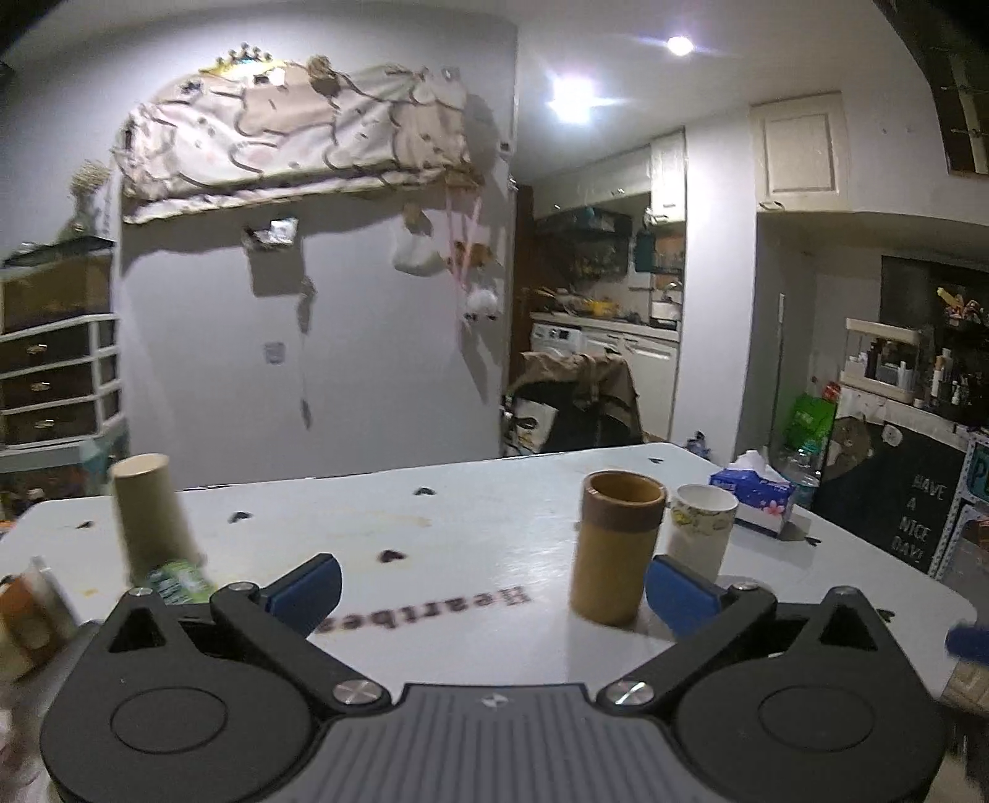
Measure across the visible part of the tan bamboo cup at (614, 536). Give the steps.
Real span ≈ 13.4 cm
Edge pixels: (594, 623), (630, 471)
Span in the image = √((630 − 594)² + (623 − 471)²) = 156 px
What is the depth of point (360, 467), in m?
1.267
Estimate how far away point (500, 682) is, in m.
0.305
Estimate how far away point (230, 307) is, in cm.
100.4
